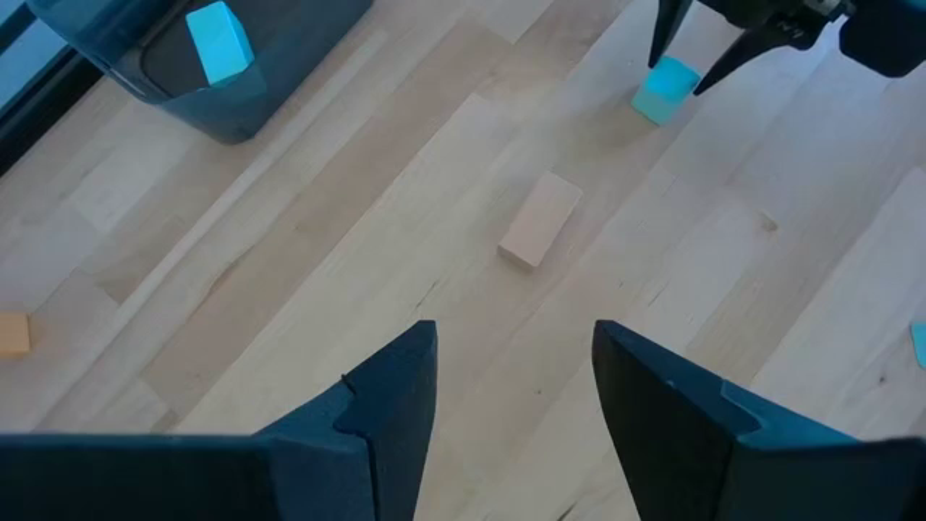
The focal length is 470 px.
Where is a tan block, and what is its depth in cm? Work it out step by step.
Pixel: (538, 219)
Endpoints: (515, 259), (565, 179)
Apparent size = sqrt((565 - 515)^2 + (259 - 179)^2) = 94 px
Real size: about 6.5 cm
Distance from the camera = focal length * real size / apparent size = 470 * 6.5 / 94 = 32.5 cm
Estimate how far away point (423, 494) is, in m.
0.31
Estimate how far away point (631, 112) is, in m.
0.35
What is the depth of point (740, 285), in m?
0.33
